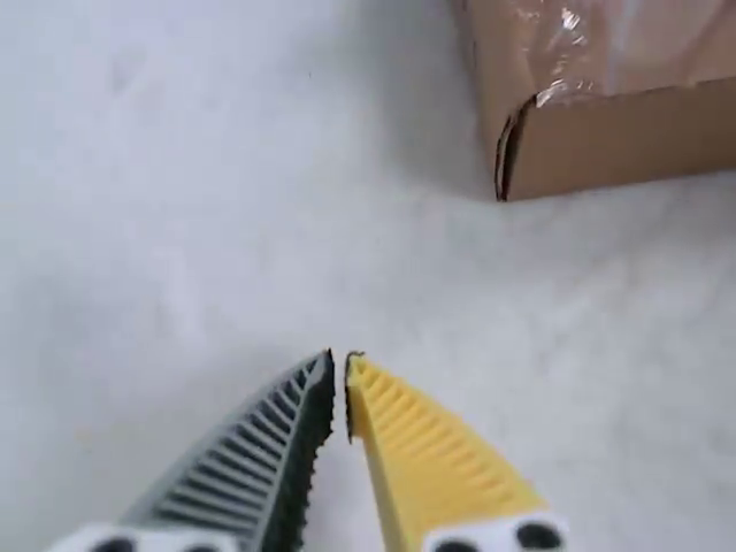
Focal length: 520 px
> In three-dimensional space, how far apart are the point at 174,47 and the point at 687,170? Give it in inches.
about 7.9 in
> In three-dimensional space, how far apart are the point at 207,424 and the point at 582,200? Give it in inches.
about 5.5 in
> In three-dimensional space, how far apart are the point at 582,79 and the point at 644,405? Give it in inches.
about 3.5 in
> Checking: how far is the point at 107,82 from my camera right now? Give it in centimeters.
about 21.6 cm
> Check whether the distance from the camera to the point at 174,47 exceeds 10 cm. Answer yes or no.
yes
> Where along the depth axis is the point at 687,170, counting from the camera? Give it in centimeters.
about 16.5 cm
